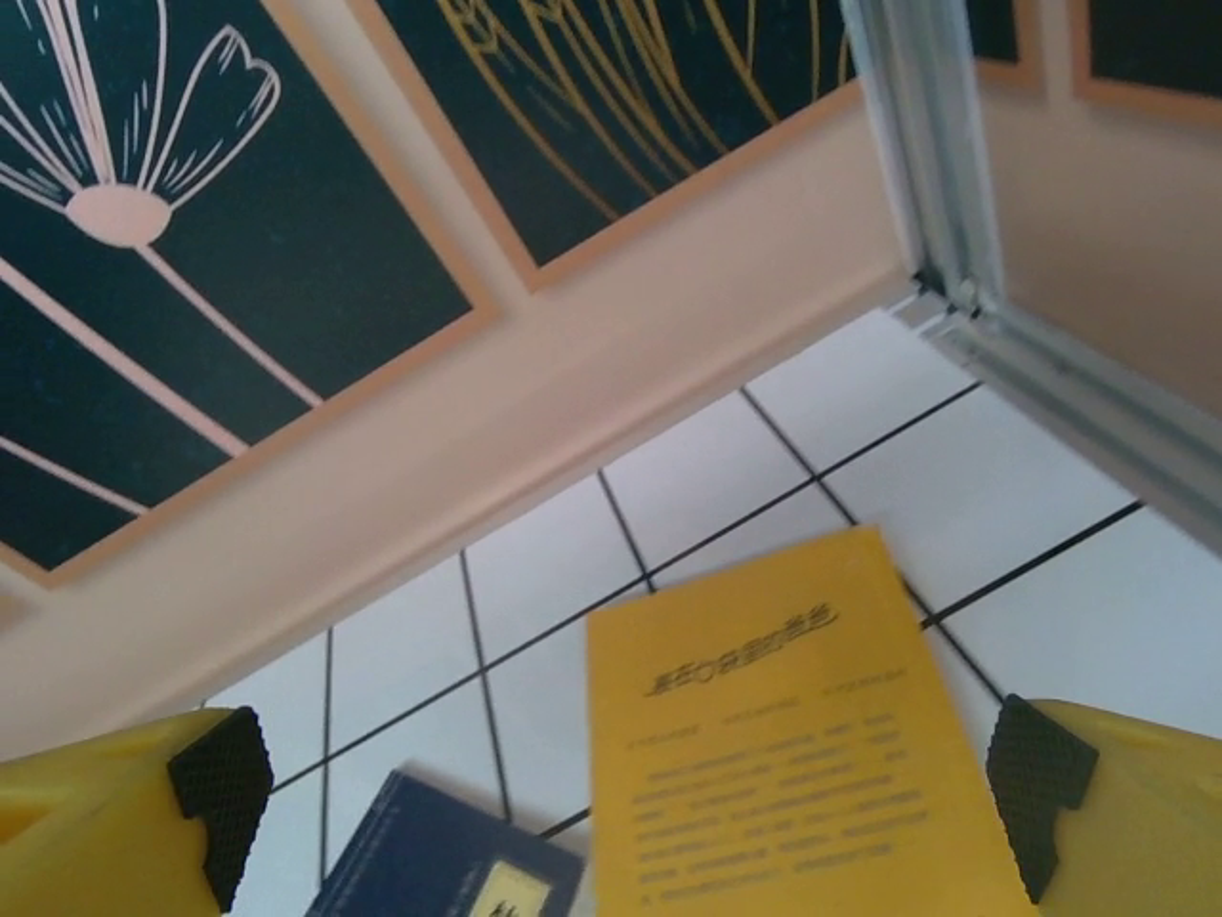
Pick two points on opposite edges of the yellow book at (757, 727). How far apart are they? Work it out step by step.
Actual size ≈ 14.3 cm
Endpoints: (593, 732), (957, 722)
Size in pixels = √((957 − 593)² + (732 − 722)²) = 364 px
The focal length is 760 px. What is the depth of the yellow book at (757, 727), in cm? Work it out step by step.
Distance = focal length × actual size ÷ size in pixels = 760 × 14.3 ÷ 364 = 29.9 cm
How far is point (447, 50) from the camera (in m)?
0.358
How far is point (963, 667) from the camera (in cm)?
28.7
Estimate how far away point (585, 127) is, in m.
0.394
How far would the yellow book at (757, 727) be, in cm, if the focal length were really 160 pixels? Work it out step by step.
Distance = focal length × actual size ÷ size in pixels = 160 × 14.3 ÷ 364 = 6.3 cm
